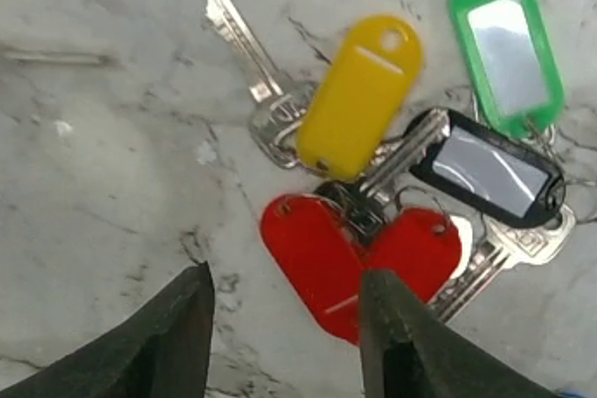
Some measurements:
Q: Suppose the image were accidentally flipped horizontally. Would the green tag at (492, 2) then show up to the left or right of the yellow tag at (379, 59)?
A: left
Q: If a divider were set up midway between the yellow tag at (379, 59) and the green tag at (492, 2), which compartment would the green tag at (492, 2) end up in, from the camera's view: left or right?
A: right
